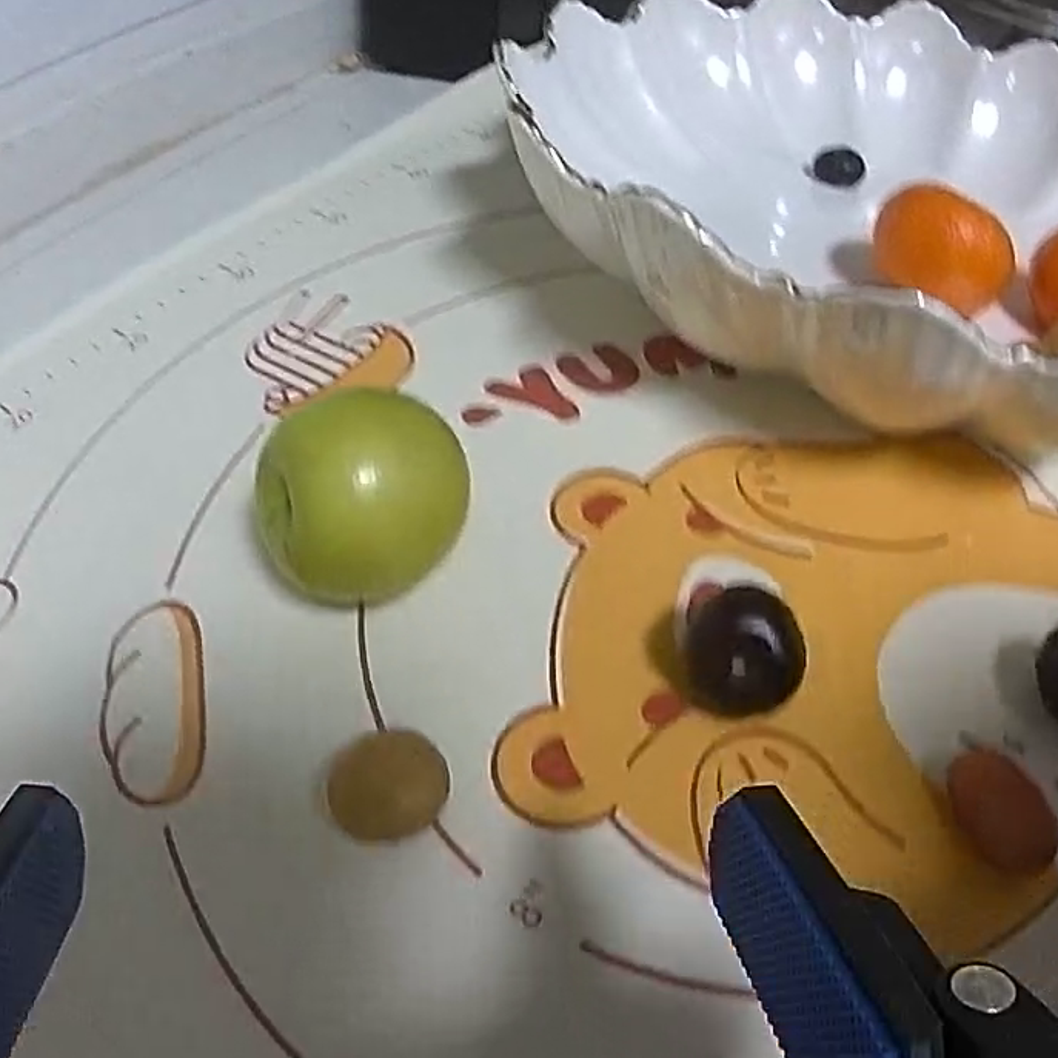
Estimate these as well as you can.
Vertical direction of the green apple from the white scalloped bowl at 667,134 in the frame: down
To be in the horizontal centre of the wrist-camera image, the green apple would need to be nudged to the right.
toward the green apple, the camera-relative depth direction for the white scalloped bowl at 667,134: closer
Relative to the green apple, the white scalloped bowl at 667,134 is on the right in the image.
